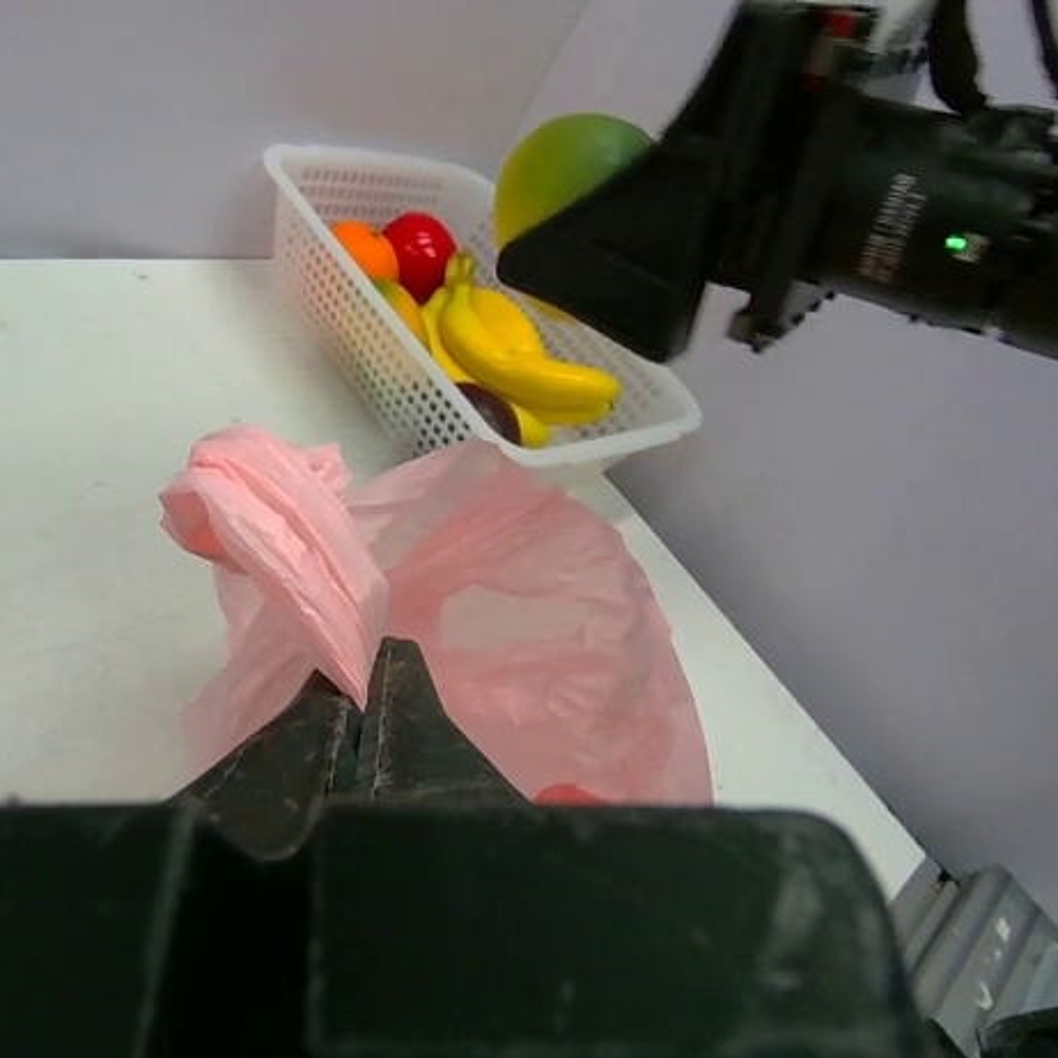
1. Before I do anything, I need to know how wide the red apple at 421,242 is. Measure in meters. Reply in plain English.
The red apple at 421,242 is roughly 0.065 m across.
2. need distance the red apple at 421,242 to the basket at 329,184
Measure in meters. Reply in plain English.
The basket at 329,184 lies at a distance from the red apple at 421,242 of about 0.089 m.
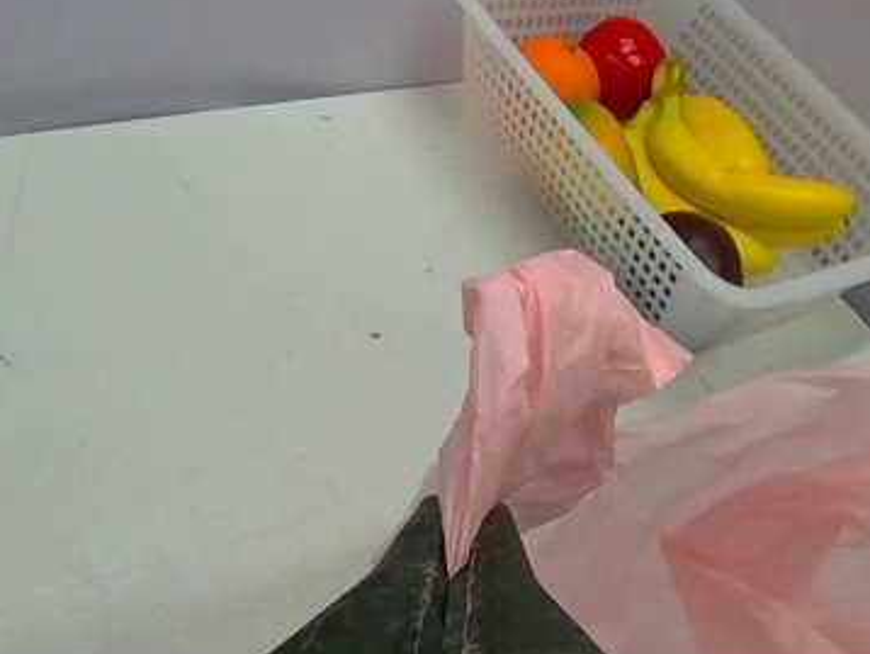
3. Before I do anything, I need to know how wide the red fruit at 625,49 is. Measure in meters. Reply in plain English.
The red fruit at 625,49 is roughly 0.064 m across.
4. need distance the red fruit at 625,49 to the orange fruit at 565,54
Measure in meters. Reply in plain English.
The orange fruit at 565,54 lies at a distance from the red fruit at 625,49 of about 0.061 m.
